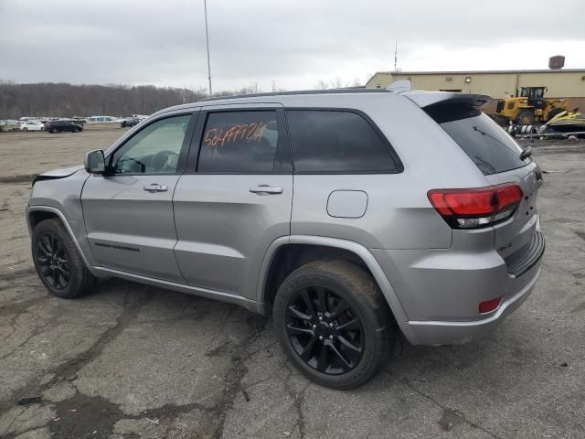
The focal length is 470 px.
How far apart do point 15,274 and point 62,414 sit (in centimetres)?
308

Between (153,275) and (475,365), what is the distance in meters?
2.51

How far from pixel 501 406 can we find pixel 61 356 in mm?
3029

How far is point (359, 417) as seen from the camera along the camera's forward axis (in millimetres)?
2705

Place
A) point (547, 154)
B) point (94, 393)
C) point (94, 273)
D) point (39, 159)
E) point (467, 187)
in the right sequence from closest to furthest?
1. point (467, 187)
2. point (94, 393)
3. point (94, 273)
4. point (547, 154)
5. point (39, 159)

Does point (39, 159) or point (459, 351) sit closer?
point (459, 351)

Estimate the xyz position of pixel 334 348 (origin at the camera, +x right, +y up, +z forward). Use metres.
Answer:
(0.26, -0.81, 2.94)

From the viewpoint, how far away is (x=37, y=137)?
4362 centimetres

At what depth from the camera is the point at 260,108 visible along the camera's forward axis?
3236 millimetres

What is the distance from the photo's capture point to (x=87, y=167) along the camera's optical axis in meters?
3.93

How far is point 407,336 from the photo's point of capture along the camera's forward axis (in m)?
2.70

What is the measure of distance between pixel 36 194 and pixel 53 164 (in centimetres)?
1500

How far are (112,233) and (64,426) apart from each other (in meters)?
1.67

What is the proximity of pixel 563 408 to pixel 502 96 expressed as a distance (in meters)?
46.1

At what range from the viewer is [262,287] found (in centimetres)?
315

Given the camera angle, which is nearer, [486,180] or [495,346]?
[486,180]

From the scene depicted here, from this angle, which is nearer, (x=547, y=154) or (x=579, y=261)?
(x=579, y=261)

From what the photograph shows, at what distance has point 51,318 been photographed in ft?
13.6

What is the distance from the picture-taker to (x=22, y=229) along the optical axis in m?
7.45

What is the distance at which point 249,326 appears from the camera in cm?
392

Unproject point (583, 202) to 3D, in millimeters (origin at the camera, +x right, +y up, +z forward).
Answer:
(5123, 298, 8289)

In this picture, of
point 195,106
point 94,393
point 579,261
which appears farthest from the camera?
point 579,261

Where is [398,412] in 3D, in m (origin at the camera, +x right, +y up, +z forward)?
(0.61, -1.12, 2.74)
